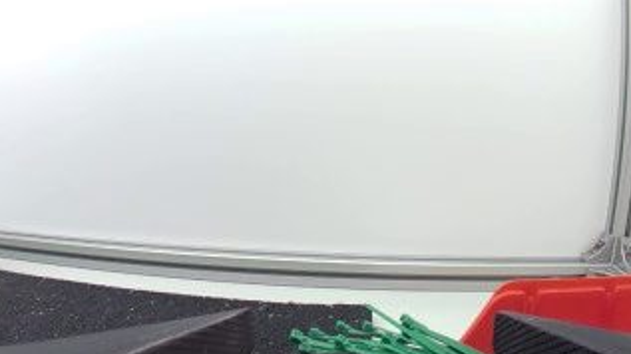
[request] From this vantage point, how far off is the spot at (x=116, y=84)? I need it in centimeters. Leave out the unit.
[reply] 64.7
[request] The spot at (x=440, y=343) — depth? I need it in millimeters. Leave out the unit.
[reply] 298
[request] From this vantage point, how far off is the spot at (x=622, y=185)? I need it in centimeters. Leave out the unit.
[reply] 54.2
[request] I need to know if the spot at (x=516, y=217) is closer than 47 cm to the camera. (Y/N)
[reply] N
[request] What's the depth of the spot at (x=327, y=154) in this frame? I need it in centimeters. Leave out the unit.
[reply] 62.5
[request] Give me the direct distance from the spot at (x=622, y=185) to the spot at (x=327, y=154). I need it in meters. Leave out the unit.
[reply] 0.430
